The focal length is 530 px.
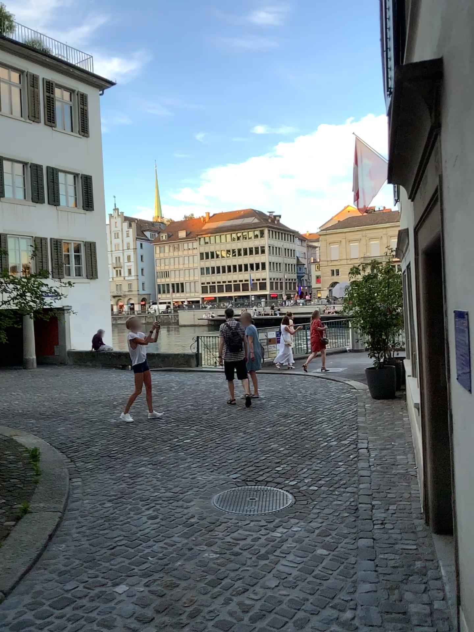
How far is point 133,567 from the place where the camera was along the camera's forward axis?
330 cm

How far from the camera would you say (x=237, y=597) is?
296 cm

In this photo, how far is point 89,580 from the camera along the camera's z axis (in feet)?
10.3

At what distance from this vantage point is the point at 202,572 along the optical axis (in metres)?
3.23

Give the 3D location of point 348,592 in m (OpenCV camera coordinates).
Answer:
(0.64, 1.61, 3.00)

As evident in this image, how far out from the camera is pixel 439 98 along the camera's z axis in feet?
6.73

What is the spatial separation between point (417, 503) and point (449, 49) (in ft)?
11.7

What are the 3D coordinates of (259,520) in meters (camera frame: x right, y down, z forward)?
(0.18, 1.61, 4.00)

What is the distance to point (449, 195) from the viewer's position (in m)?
2.05

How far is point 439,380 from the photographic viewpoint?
3.55 meters

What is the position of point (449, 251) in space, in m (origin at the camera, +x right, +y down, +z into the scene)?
(0.84, -0.22, 2.07)

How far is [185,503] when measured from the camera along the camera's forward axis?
4379 millimetres

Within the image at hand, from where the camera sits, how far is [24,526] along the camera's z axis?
3811mm

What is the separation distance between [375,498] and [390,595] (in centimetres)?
147
